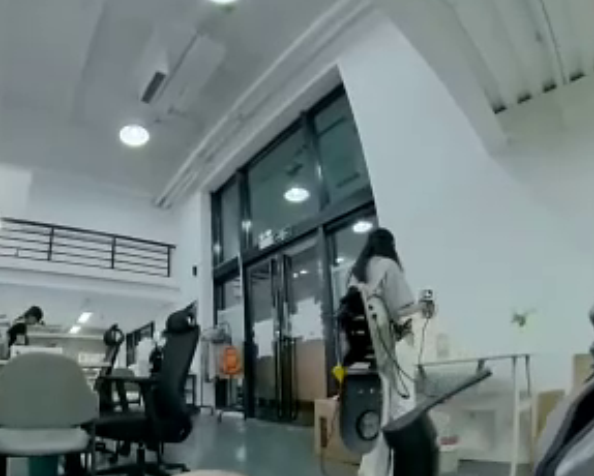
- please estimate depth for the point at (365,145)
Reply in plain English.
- Its depth is about 3.76 m.
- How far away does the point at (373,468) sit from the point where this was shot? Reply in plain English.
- Depth: 1.51 m.
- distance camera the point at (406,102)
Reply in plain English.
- About 3.48 m.
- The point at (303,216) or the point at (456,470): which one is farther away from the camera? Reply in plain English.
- The point at (303,216) is further away.
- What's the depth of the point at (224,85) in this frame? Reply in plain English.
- Roughly 5.40 m from the viewpoint.
